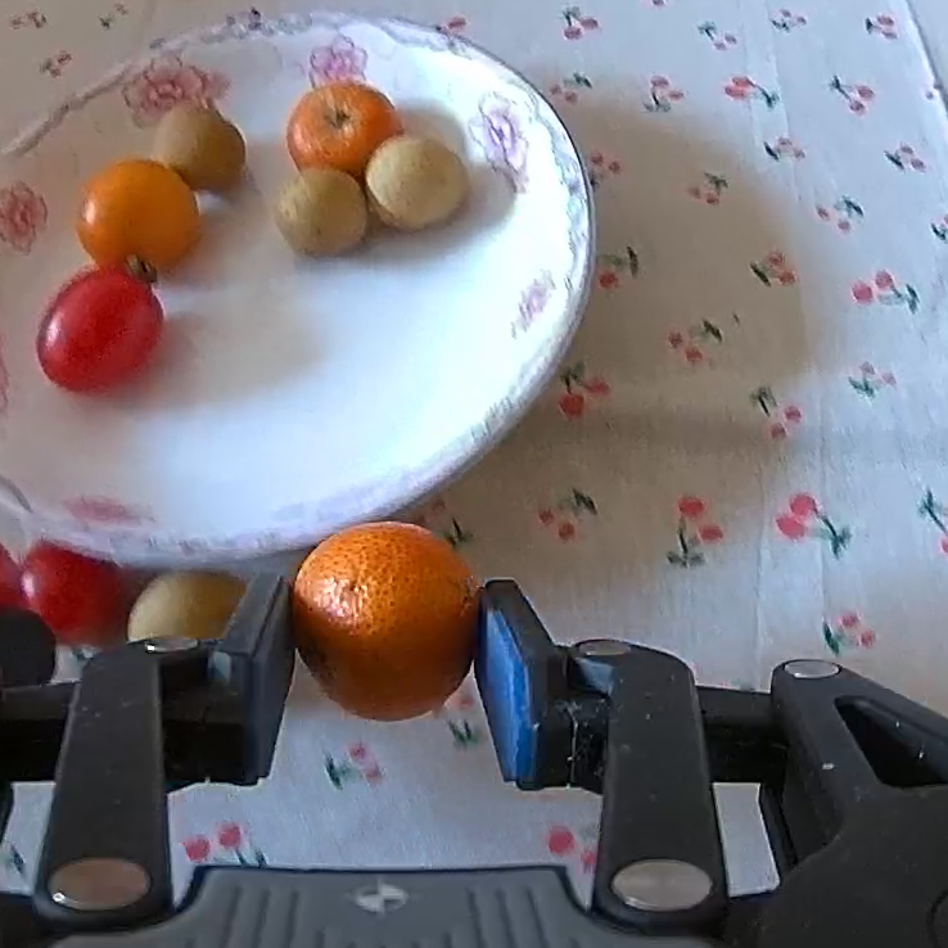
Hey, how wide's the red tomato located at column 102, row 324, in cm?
About 3.2 centimetres.
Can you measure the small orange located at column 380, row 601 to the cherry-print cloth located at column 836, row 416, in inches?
About 6.0 inches.
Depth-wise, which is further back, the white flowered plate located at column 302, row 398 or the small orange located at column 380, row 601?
The white flowered plate.
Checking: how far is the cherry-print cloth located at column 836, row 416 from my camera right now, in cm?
About 22.6 centimetres.
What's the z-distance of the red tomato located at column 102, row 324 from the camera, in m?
About 0.246 metres.
